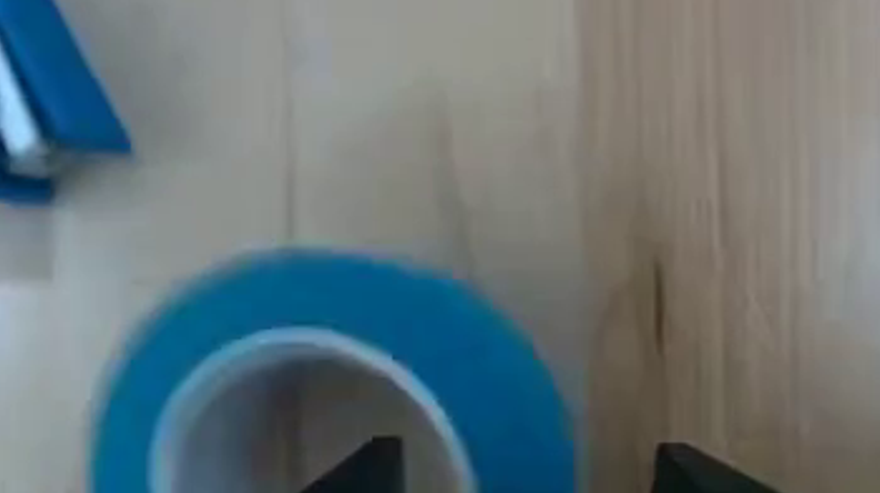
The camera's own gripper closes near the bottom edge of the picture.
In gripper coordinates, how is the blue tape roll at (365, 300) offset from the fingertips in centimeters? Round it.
left by 2, then up by 2, then forward by 0
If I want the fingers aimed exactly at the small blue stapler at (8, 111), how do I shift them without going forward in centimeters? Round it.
left by 8, then up by 4
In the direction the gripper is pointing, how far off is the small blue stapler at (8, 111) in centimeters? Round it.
3
